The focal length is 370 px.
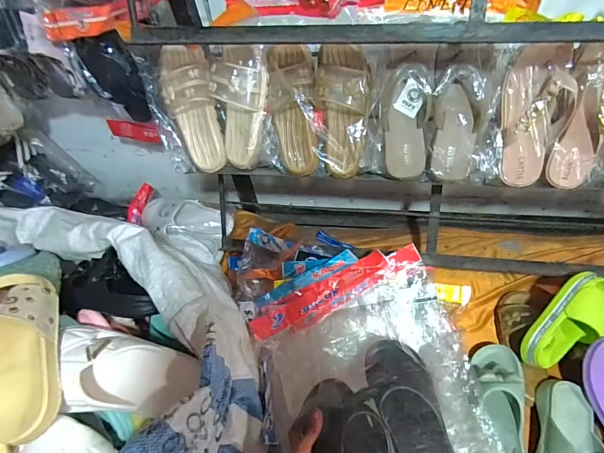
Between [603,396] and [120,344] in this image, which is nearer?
[120,344]

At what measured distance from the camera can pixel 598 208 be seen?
102.9 cm

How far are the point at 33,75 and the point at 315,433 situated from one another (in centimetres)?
91.3

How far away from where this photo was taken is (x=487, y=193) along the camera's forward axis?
1053mm

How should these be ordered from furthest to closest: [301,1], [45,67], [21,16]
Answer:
[45,67] → [21,16] → [301,1]

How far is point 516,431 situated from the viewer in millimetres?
624

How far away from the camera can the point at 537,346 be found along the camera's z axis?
0.677 metres

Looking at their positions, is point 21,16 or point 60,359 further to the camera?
point 21,16

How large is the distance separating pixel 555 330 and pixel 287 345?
20.88 inches

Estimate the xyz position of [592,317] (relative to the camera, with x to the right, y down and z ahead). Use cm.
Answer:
(56.2, 17.6, 66.7)

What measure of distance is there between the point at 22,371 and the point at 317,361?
1.521 ft

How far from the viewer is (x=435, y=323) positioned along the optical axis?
72.4cm

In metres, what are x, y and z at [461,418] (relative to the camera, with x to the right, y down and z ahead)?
(0.285, 0.342, 0.631)

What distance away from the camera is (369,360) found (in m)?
0.640

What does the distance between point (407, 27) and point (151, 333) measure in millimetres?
636

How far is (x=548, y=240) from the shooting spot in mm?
915

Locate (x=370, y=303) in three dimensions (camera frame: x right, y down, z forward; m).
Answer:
(0.146, 0.163, 0.760)

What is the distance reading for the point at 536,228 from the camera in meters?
0.951

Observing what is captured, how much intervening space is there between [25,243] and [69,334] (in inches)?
9.92

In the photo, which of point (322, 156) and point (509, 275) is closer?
point (322, 156)

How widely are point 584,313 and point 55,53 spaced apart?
3.857 ft

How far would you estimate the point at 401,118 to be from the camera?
618 mm

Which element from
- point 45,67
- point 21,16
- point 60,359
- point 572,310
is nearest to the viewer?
point 60,359
